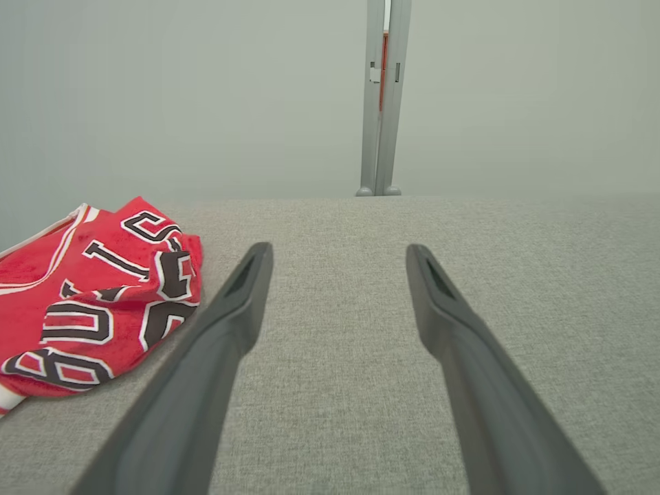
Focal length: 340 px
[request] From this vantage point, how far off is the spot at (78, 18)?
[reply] approximately 536 mm
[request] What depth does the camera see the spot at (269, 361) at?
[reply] approximately 221 mm
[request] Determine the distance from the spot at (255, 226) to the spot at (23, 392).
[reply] approximately 228 mm
